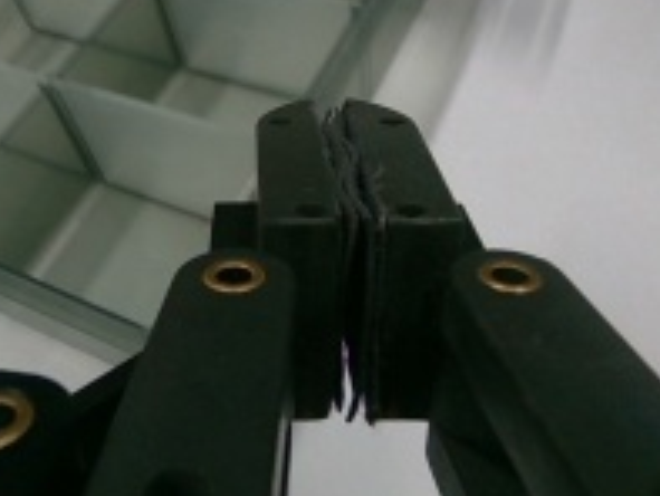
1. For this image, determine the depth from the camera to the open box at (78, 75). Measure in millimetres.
I'd say 182 mm.
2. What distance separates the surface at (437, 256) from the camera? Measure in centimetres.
That's 8.5 cm.
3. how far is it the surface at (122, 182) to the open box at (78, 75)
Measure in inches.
Around 1.3 in.
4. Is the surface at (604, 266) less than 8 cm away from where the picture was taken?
No
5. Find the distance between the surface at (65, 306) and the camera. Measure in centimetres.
I'd estimate 14.0 cm.
